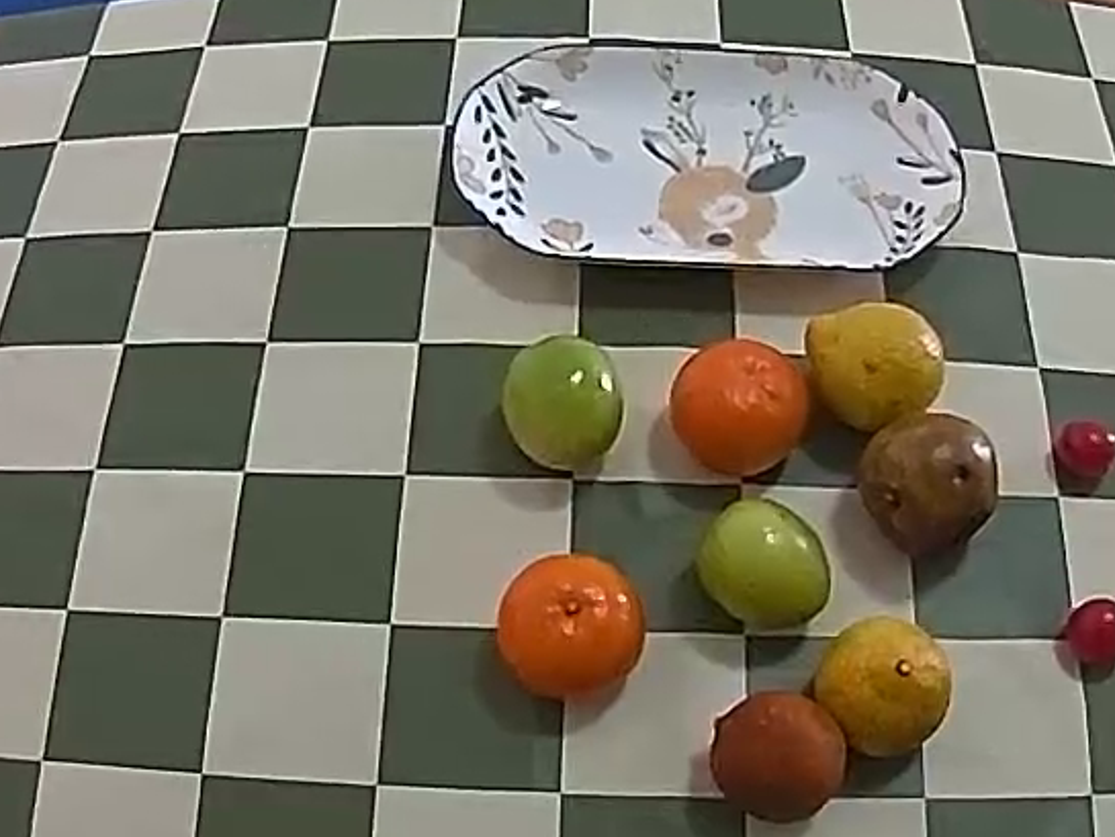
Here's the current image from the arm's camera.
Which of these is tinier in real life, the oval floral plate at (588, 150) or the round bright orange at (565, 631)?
the round bright orange

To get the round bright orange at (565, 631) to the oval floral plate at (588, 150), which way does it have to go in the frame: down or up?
up

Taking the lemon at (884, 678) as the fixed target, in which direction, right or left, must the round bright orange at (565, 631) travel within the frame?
right

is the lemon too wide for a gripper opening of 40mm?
yes

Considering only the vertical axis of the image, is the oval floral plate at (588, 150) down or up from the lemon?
up

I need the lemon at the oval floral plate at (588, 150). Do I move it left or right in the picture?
left

